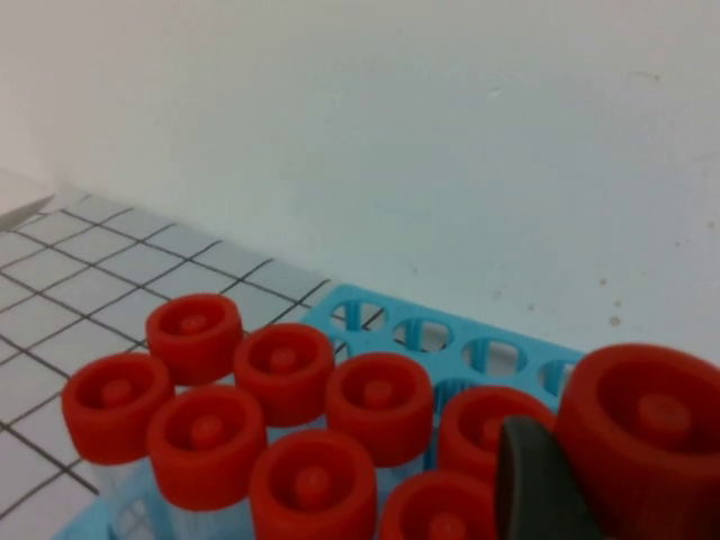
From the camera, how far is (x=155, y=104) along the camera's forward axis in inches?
15.05

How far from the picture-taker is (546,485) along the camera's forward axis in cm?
8.8

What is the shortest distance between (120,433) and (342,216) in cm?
19.1

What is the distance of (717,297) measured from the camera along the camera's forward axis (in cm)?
24.7

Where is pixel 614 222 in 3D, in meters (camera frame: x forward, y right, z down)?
(0.257, 0.099, -0.021)

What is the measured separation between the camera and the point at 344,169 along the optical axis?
31.9cm

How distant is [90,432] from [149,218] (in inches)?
12.14

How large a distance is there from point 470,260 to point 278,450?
17.1 centimetres

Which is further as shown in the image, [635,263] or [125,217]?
[125,217]

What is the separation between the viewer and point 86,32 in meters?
0.392

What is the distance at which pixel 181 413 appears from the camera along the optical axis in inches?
6.42

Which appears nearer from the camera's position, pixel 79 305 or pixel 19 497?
pixel 19 497

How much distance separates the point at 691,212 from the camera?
0.240 m

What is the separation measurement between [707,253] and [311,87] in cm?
17.7

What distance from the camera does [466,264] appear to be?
302 millimetres

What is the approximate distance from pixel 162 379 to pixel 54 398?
0.552 ft

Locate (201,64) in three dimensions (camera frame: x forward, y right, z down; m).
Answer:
(0.346, -0.075, -0.108)

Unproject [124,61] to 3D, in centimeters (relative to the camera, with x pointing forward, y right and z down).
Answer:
(38.3, -12.6, -12.1)

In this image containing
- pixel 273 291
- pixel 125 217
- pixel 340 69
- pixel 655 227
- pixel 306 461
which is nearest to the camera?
pixel 306 461

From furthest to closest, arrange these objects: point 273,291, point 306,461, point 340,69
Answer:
point 273,291
point 340,69
point 306,461

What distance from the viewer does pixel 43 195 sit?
492 mm

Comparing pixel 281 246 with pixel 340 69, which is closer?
pixel 340 69
